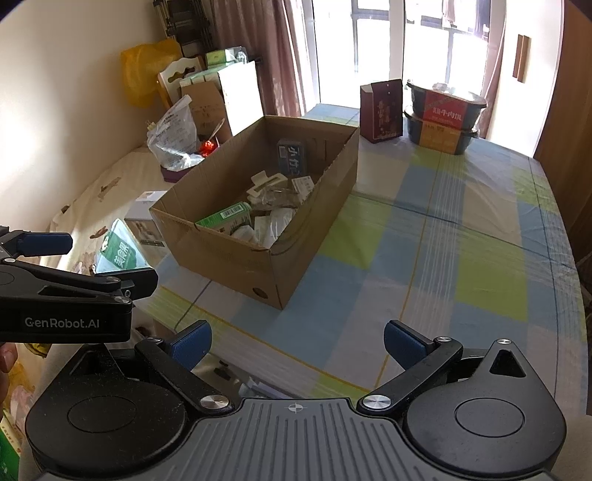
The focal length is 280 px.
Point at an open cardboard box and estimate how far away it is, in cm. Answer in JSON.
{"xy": [229, 251], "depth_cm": 33.1}
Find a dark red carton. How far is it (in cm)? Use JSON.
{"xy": [383, 111], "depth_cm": 59.9}
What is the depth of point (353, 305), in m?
0.384
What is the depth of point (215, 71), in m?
1.054
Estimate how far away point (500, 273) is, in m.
0.384
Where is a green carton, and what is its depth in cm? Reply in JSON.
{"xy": [226, 216], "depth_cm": 44.2}
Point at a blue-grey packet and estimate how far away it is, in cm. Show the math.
Pixel: (291, 157)
Edges: (277, 160), (305, 156)
Span in pixels = sqrt((305 - 277)^2 + (160 - 156)^2) = 28 px
Real span ≈ 5.9 cm
Depth = focal length * real span / span in pixels = 280 * 5.9 / 28 = 59.0 cm
